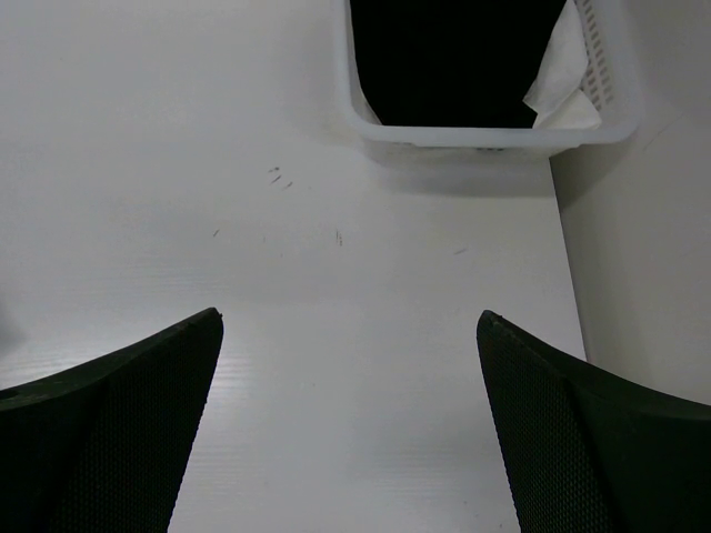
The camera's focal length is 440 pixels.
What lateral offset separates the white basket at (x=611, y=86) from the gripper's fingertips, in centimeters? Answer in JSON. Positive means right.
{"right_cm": 23.7}
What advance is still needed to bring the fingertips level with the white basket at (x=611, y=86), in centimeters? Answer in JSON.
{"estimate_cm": 31.3}
